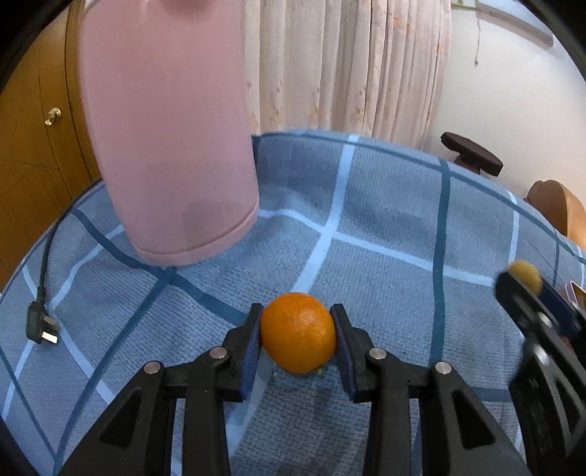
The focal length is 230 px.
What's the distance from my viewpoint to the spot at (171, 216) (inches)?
It's about 5.4 in away.

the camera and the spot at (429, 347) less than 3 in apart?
No

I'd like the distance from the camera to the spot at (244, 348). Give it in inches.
Around 3.2 in.

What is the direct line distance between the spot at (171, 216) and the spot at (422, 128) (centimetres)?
approx 223.6 cm

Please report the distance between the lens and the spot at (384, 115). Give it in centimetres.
Depth: 120.9 cm.

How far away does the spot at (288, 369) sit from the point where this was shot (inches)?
Looks like 3.7 in.

